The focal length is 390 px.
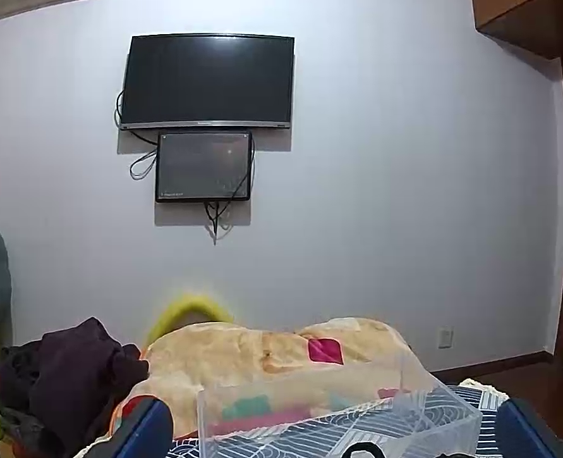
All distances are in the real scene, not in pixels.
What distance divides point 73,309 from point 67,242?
0.967 feet

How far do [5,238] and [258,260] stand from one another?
121.1 cm

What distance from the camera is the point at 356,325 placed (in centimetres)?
100.7

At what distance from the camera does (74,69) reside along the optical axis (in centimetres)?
151.4

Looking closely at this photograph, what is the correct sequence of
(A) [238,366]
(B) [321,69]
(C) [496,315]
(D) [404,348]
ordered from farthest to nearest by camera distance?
1. (C) [496,315]
2. (B) [321,69]
3. (D) [404,348]
4. (A) [238,366]

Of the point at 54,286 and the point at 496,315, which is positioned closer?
the point at 54,286

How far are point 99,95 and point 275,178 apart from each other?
89.9 cm

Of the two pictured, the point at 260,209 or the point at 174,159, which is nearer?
the point at 174,159

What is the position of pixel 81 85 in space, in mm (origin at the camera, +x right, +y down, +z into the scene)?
(-919, -677, 1525)

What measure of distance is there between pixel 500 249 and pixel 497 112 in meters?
0.795

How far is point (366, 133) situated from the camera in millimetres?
1765

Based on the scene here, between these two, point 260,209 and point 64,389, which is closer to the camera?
point 64,389

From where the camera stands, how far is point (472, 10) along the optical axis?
1.876 metres

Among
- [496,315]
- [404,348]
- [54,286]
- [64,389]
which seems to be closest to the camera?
[64,389]

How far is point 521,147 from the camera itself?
194.8 cm

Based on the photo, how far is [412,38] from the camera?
5.917 ft

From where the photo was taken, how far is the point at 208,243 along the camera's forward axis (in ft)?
5.417

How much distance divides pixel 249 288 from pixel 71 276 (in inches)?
32.12

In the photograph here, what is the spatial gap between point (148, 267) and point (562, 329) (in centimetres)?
240.8

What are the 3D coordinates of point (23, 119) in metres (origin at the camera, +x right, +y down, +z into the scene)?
(-1.211, -0.551, 1.471)

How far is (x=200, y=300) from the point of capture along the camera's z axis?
1.630 metres

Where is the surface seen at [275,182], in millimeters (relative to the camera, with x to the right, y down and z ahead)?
(-30, -204, 1697)

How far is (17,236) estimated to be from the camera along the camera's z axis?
148.0cm
